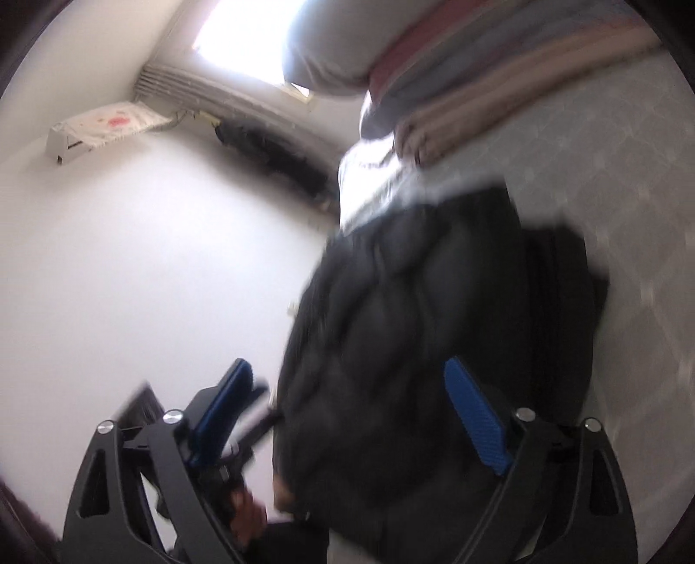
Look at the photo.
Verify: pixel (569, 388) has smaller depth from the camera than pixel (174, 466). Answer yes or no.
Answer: no
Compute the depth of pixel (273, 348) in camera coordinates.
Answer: 1228 millimeters
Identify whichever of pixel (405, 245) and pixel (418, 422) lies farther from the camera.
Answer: pixel (405, 245)
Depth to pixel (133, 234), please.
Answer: 996 millimeters
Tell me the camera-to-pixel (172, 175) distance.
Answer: 1350 millimeters
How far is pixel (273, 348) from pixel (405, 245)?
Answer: 1131 millimeters
